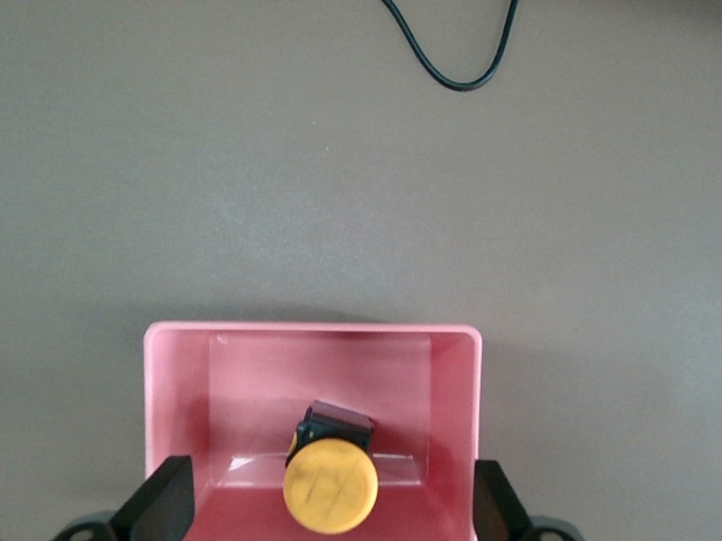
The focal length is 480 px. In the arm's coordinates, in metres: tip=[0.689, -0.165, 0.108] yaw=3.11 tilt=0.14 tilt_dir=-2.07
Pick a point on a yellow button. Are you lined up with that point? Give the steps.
Yellow button: at (329, 484)
Where the gripper would land: (337, 441)
Error right in the picture: about -0.003 m
Error up in the picture: about -0.016 m
Picture right, in the arm's axes = (cos(yaw), sin(yaw)) = (cos(3.11), sin(3.11)) = (-1.000, 0.032)
Picture up, in the arm's axes = (-sin(yaw), cos(yaw)) = (-0.032, -1.000)
Move = error right * picture right + error up * picture up = -0.003 * (-1.000, 0.032) + (-0.016) * (-0.032, -1.000) = (0.004, 0.016) m
Goal = tip + move = (0.689, -0.165) + (0.004, 0.016) = (0.693, -0.149) m
Distance to move = sqrt(0.004^2 + 0.016^2) = 0.016 m
Lined up (within 0.02 m)? 0.016 < 0.02, so yes
